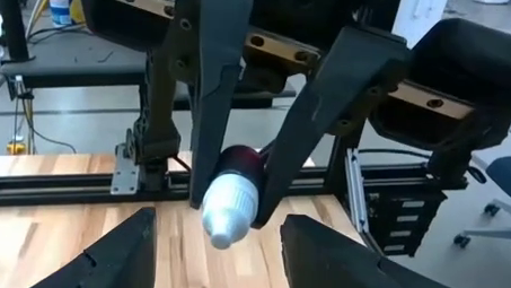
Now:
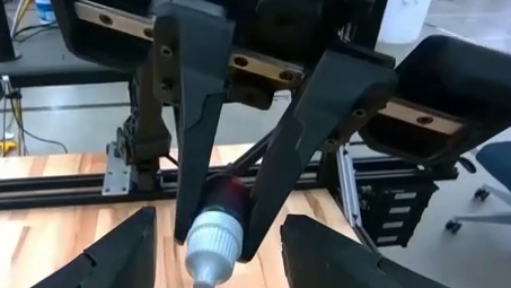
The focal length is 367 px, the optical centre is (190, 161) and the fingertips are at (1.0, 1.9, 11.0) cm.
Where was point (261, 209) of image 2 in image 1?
[276, 178]
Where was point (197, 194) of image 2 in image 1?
[214, 163]
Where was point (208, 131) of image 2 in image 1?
[225, 95]
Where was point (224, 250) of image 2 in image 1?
[241, 208]
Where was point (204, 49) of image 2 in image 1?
[224, 20]
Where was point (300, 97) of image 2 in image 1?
[316, 74]
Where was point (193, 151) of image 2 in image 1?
[211, 116]
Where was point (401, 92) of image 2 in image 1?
[413, 74]
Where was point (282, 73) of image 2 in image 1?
[297, 54]
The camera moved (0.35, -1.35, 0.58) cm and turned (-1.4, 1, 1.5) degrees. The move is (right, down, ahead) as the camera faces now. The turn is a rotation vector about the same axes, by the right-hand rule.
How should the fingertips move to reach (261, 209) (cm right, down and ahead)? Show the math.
Match in image 1: (276, 178)
Lens distortion: small
Without the rotation = (276, 178) rotated by (1.4, -1, -1.5) degrees = (270, 167)
Shift in y = 167 - 209 = -42 px
Pixels from centre = 167 - 161 = 6 px
Depth = (focal length * move down - pixels from centre * move ahead) / shift = (367 * (-1.35) - 6 * 0.58) / (-42) = (-495.45 - 3.48) / (-42) = -498.93 / (-42) = 11.9 cm
Right of the camera = (x - centre x) * depth / focal length = (261 - 190) * 11.9 / 367 = 2.3 cm
Down from the camera = (y - centre y) * depth / focal length = (209 - 161) * 11.9 / 367 = 1.6 cm
Offset = (right, down, depth) - fingertips = (2.3, 1.6, 11.9) - (1.0, 1.9, 11.0) = (1.3, -0.3, 0.9) cm
Would closing now pinch that exact spot? maybe
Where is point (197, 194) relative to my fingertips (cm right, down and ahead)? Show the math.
Match in image 1: (214, 163)
Lens distortion: small
Without the rotation = (214, 163) rotated by (1.4, -1, -1.5) degrees = (208, 153)
Shift in y = 153 - 194 = -41 px
Pixels from centre = 153 - 161 = -8 px
Depth = (focal length * move down - pixels from centre * move ahead) / shift = (367 * (-1.35) - (-8) * 0.58) / (-41) = (-495.45 - (-4.64)) / (-41) = -490.81 / (-41) = 12.0 cm
Right of the camera = (x - centre x) * depth / focal length = (197 - 190) * 12.0 / 367 = 0.2 cm
Down from the camera = (y - centre y) * depth / focal length = (194 - 161) * 12.0 / 367 = 1.1 cm
Offset = (right, down, depth) - fingertips = (0.2, 1.1, 12.0) - (1.0, 1.9, 11.0) = (-0.8, -0.8, 1.0) cm
Would closing now pinch that exact spot? maybe
